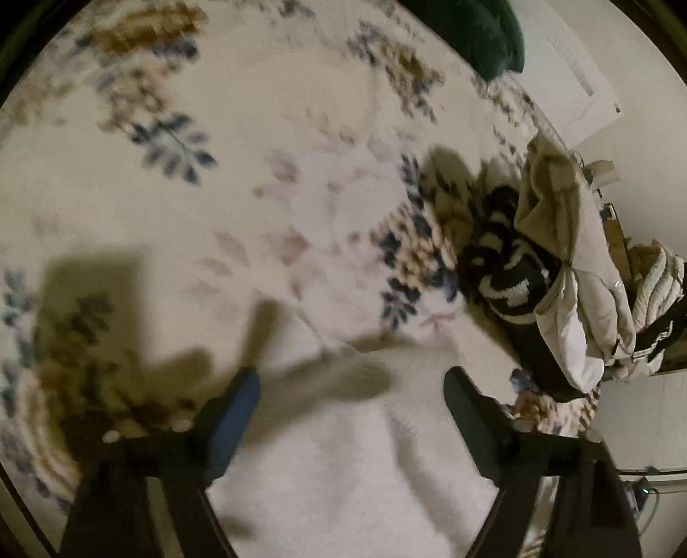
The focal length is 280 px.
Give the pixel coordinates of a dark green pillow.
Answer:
[473,31]

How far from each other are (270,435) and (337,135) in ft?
0.817

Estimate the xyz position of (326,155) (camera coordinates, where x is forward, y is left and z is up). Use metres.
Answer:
(0.219, 0.015, 0.106)

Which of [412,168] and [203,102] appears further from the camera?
[412,168]

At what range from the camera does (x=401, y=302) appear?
0.221m

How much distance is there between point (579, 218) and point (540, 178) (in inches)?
2.56

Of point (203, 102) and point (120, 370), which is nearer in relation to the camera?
point (120, 370)

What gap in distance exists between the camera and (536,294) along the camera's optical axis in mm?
211

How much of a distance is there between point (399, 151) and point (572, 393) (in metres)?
0.407

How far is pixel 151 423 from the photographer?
12.1 cm

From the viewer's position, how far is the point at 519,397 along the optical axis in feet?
0.877

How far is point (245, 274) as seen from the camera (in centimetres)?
17.1

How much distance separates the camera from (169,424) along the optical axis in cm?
12.7

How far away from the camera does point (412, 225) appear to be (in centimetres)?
23.9

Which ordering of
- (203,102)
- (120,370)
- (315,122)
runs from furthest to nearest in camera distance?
(315,122)
(203,102)
(120,370)

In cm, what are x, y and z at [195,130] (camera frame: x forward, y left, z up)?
(17.1, 11.7, 11.9)

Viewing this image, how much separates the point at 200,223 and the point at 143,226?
42 millimetres

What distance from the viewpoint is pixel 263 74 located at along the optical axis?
20.9cm
